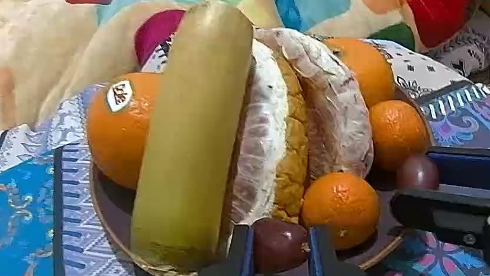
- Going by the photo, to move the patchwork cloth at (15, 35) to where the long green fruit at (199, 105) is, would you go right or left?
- Right.
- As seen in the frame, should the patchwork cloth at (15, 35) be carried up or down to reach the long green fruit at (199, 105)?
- Down.
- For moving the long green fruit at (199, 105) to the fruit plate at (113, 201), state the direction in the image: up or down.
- Down.
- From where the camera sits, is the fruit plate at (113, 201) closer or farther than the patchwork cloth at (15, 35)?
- Closer.
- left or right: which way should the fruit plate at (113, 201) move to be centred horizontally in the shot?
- Right.
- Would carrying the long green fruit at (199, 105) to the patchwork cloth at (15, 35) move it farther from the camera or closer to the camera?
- Farther.
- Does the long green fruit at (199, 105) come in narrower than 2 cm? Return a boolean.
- False
